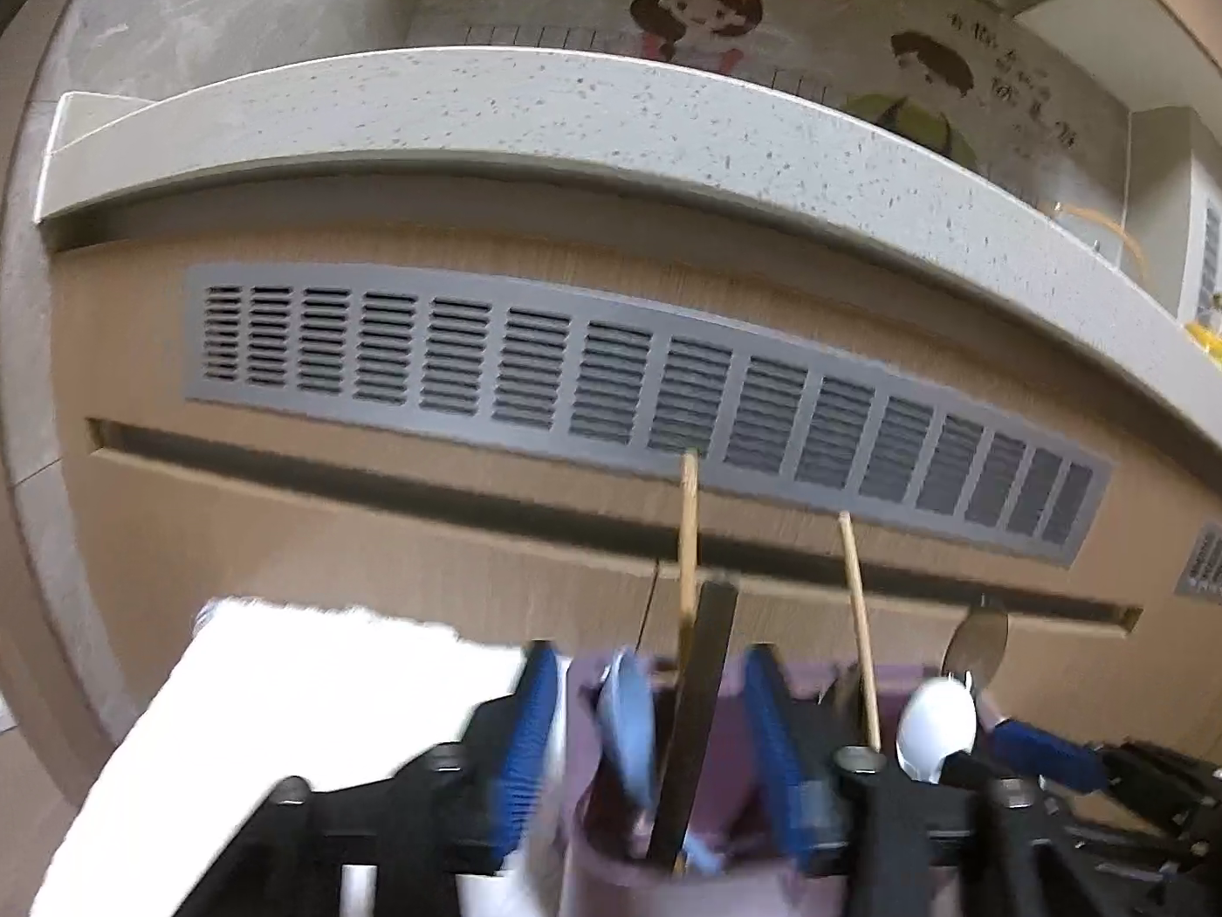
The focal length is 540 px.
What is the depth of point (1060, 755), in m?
0.146
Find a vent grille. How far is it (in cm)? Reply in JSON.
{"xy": [488, 361], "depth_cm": 23.6}
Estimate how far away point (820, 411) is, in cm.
24.9
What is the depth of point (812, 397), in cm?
24.6
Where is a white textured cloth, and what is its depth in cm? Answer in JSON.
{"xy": [332, 700], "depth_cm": 24.6}
